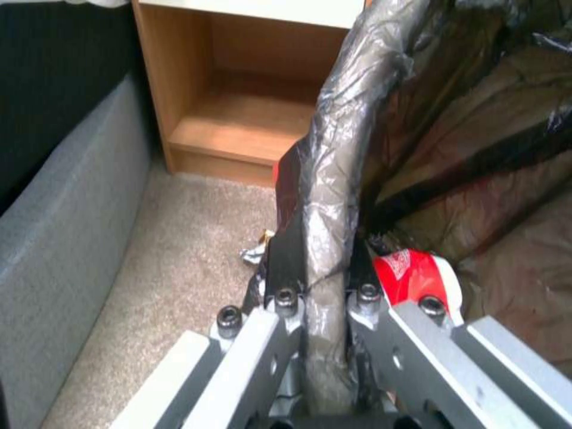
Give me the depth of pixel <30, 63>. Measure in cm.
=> approx. 33.9 centimeters
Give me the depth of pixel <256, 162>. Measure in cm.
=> approx. 61.6 centimeters
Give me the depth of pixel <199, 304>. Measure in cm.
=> approx. 49.5 centimeters
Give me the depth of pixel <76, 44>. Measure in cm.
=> approx. 39.9 centimeters
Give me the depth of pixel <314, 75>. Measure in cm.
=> approx. 78.6 centimeters
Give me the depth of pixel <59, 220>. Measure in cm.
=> approx. 37.0 centimeters
